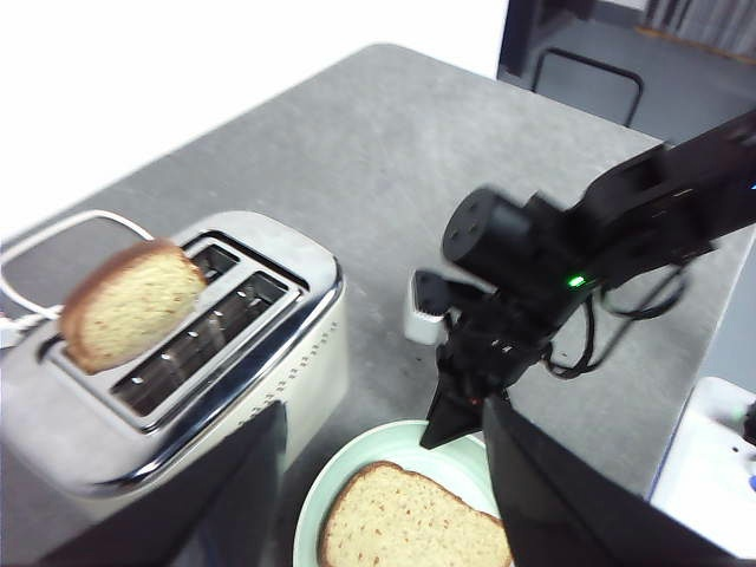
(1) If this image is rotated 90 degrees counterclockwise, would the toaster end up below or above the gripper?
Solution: below
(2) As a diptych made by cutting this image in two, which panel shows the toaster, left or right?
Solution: left
